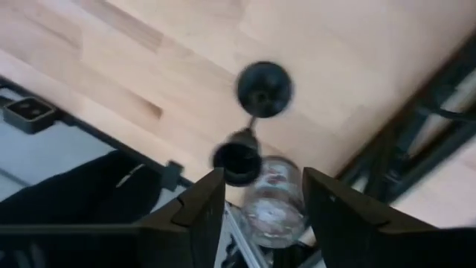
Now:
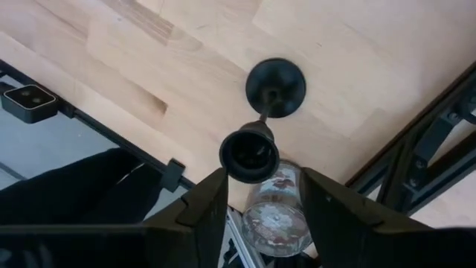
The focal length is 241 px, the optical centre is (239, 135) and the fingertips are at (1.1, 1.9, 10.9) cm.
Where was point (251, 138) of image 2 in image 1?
[237, 147]
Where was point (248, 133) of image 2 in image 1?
[234, 145]
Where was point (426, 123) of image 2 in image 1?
[405, 118]
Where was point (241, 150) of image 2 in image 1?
[230, 158]
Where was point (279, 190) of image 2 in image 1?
[272, 186]
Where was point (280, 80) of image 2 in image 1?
[267, 83]
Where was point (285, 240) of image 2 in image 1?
[281, 232]
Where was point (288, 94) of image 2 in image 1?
[276, 95]
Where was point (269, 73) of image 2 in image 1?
[257, 77]
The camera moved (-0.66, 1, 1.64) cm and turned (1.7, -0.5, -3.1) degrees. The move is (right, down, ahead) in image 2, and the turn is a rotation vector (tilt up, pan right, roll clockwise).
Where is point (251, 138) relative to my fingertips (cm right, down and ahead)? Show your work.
Same point in image 1: (237, 147)
Lens distortion: small
Without the rotation = (237, 147) rotated by (-1.7, 0.5, 3.1) degrees = (238, 154)
Disparity in y = 154 - 138 = 16 px
Pixels from centre = 154 - 135 = 19 px
Depth = (focal length * move down - pixels from centre * move ahead) / disparity = (241 * 1 - 19 * 1.64) / 16 = (241 - 31.16) / 16 = 209.84 / 16 = 13.1 cm
Right of the camera = (x - centre x) * depth / focal length = (251 - 239) * 13.1 / 241 = 0.7 cm
Down from the camera = (y - centre y) * depth / focal length = (138 - 135) * 13.1 / 241 = 0.2 cm
From the fingertips = (right, down, depth) - fingertips = (0.7, 0.2, 13.1) - (1.1, 1.9, 10.9) = (-0.4, -1.7, 2.2) cm
Would the fingertips close on that exact spot? no
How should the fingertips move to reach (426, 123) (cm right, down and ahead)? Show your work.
Same point in image 1: (405, 118)
Lens distortion: small
Without the rotation = (405, 118) rotated by (-1.7, 0.5, 3.1) degrees = (408, 134)
Disparity in x = 408 - 426 = -18 px
Pixels from centre = 408 - 239 = 169 px
Depth = (focal length * move right - pixels from centre * move ahead) / disparity = (241 * (-0.66) - 169 * 1.64) / (-18) = (-159.06 - 277.16) / (-18) = -436.22 / (-18) = 24.2 cm
Right of the camera ≈ 19.0 cm
Down from the camera ≈ -1.2 cm
From the fingertips = (right, down, depth) - fingertips = (19.0, -1.2, 24.2) - (1.1, 1.9, 10.9) = (17.9, -3.1, 13.3) cm
Would the fingertips close on that exact spot? no
